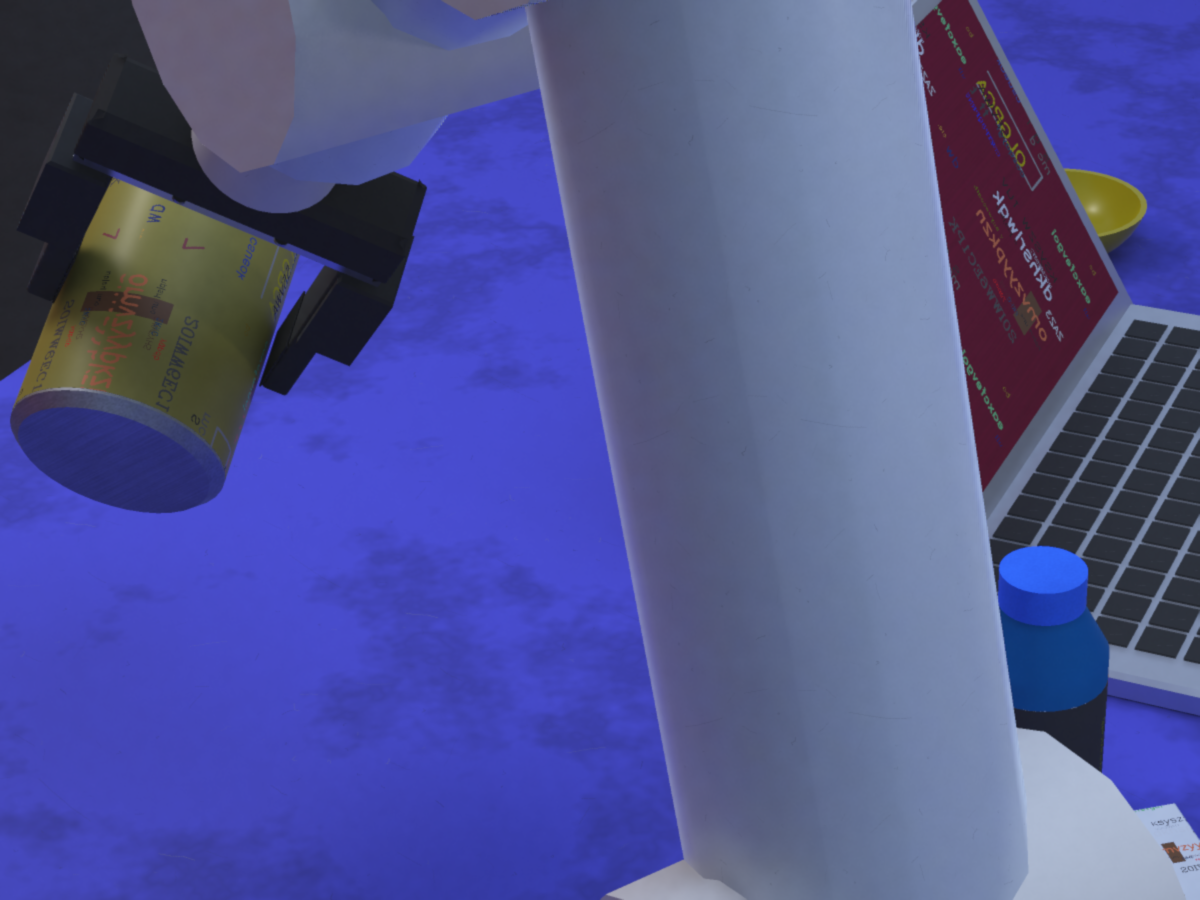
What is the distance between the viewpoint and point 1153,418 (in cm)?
120.6

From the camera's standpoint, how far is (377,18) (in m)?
0.685

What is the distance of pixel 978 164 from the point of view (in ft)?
4.004

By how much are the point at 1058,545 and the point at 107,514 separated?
40.7cm

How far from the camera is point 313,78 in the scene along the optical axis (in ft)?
2.248

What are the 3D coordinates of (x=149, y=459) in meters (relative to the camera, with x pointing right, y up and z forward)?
(-0.149, -0.003, 0.911)

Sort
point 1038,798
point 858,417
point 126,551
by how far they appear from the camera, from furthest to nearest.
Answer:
1. point 126,551
2. point 1038,798
3. point 858,417

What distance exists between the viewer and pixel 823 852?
605 millimetres

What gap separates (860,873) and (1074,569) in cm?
35.0

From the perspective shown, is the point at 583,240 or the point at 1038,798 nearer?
the point at 583,240

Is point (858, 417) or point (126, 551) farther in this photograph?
point (126, 551)

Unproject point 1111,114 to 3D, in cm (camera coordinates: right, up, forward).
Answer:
(28.4, 18.6, 152.6)

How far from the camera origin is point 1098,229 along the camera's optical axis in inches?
54.71

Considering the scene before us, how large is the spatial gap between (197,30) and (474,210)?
2.377 ft

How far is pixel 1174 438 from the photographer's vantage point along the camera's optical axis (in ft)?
3.904

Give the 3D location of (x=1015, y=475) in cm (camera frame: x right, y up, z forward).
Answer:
(17.7, -1.1, 116.9)

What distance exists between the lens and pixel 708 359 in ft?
1.885

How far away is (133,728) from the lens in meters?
1.055

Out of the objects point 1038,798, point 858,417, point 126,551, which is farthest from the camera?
point 126,551

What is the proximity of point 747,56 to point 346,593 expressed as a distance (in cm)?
61.0

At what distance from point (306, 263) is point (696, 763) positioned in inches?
32.24

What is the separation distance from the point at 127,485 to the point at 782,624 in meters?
0.396

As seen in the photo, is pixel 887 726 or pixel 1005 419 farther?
pixel 1005 419
